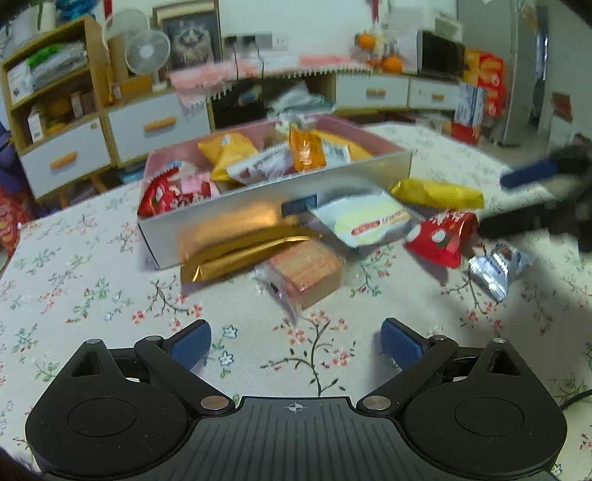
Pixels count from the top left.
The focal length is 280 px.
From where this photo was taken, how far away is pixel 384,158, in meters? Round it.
It's 0.23 m away.

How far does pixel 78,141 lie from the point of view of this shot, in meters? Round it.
Maybe 0.68 m.

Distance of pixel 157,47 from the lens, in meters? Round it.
I'd estimate 0.70 m.

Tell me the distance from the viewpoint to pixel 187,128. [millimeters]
Close to 870 mm.

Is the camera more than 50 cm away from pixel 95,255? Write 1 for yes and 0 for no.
0

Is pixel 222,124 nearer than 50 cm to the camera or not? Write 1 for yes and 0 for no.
0

